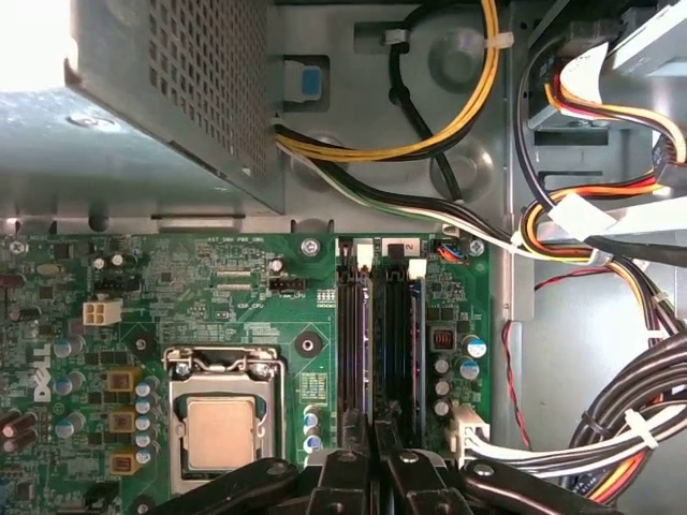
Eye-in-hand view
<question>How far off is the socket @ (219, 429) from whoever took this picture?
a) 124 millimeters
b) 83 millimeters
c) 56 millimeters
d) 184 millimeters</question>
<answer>d) 184 millimeters</answer>
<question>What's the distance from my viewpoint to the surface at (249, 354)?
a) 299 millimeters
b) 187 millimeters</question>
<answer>b) 187 millimeters</answer>
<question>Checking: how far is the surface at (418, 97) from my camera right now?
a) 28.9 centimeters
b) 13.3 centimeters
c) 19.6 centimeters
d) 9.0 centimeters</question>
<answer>c) 19.6 centimeters</answer>
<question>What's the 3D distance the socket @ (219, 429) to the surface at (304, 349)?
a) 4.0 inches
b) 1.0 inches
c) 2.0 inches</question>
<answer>c) 2.0 inches</answer>
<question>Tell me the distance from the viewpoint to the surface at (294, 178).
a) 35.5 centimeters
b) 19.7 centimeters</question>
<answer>b) 19.7 centimeters</answer>
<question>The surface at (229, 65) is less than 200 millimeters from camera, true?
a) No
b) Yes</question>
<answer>b) Yes</answer>
